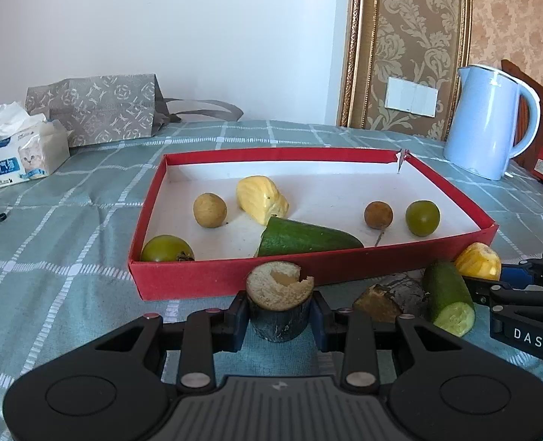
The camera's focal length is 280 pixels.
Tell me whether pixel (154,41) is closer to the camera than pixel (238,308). No
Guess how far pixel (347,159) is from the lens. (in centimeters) 35.2 cm
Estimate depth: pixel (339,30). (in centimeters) 61.1 cm
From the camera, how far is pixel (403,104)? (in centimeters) 68.4 cm
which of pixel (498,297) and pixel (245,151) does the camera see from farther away Pixel (245,151)
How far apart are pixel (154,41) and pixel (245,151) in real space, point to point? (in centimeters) 58.0 cm
